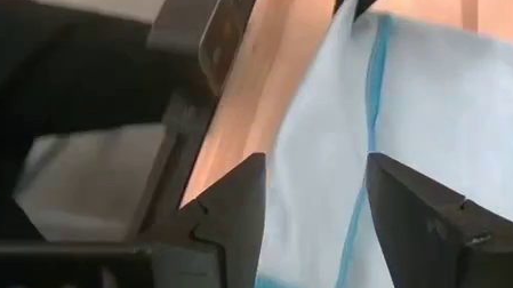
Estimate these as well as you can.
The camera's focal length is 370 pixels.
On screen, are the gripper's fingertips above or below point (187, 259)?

above

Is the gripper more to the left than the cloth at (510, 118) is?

yes

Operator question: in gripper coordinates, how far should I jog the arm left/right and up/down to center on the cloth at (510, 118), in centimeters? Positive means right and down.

(11.7, 2.4)

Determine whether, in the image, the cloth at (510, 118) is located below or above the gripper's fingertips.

above

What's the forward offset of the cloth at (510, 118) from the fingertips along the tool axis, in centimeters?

9.3

